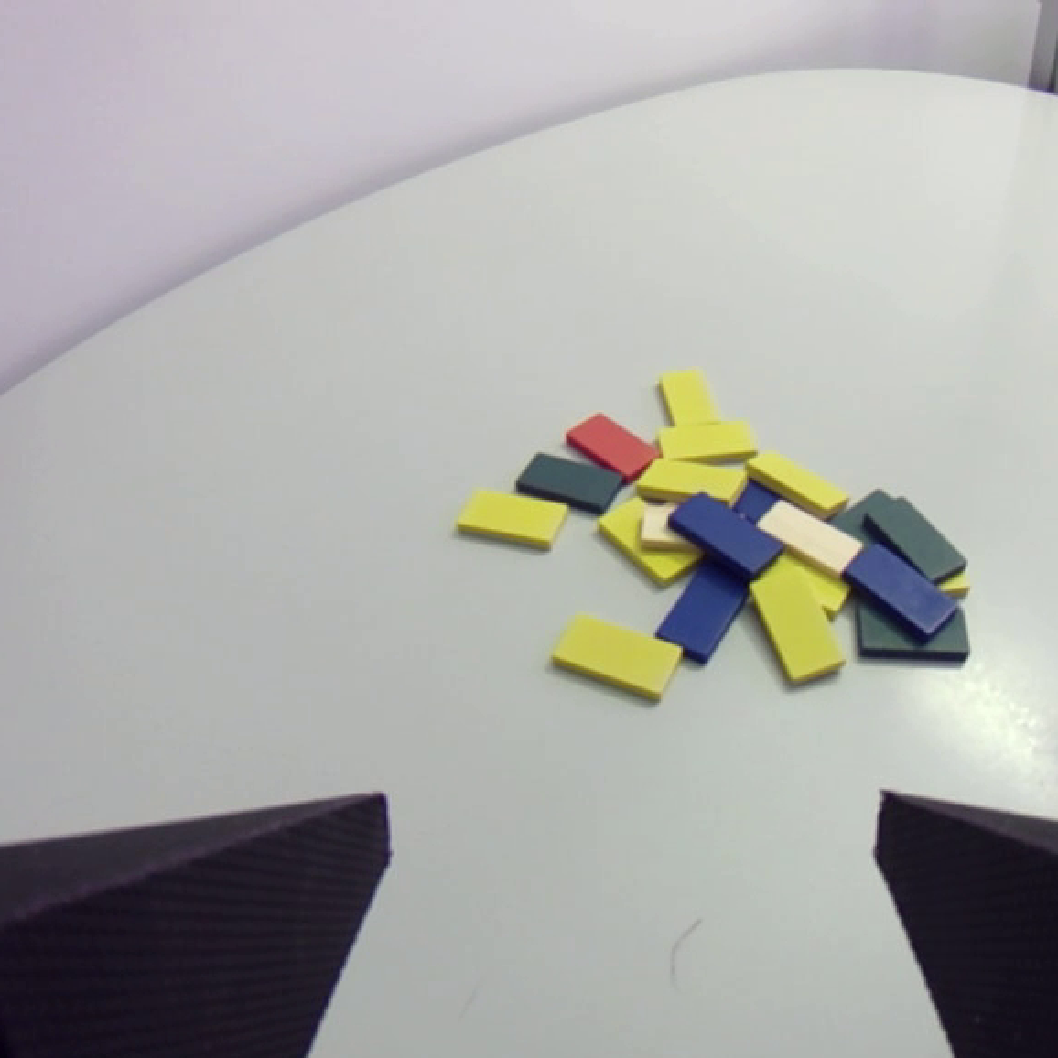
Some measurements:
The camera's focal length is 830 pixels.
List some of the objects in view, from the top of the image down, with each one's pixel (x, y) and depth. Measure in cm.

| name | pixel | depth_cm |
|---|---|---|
| yellow block | [687, 398] | 38.2 |
| red block | [601, 438] | 36.7 |
| yellow block | [720, 440] | 36.3 |
| yellow block | [789, 480] | 33.9 |
| yellow block | [670, 480] | 34.3 |
| dark green block | [592, 487] | 34.8 |
| yellow block | [511, 517] | 33.9 |
| dark green block | [897, 524] | 32.0 |
| yellow block | [619, 526] | 33.3 |
| dark blue block | [727, 539] | 31.2 |
| dark blue block | [879, 573] | 30.4 |
| dark blue block | [712, 597] | 30.8 |
| yellow block | [793, 619] | 29.7 |
| dark green block | [879, 634] | 29.5 |
| yellow block | [641, 663] | 29.1 |

